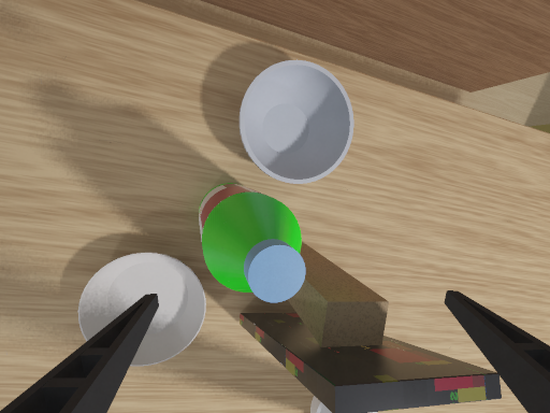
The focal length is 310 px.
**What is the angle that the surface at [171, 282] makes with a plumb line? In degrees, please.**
90 deg

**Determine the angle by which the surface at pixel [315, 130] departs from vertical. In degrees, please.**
52 deg

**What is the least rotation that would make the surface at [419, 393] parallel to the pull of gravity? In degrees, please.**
72 deg

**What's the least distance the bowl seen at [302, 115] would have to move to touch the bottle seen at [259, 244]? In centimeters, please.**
2.0 centimeters

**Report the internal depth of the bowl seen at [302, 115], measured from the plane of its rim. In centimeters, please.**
4.5 centimeters

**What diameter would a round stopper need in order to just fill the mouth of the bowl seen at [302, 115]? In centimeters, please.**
11.0 centimeters

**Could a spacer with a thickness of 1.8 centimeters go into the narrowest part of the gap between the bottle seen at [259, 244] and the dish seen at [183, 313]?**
Yes

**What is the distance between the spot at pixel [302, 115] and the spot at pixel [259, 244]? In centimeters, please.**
22.9 centimeters

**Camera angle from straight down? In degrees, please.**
17 deg

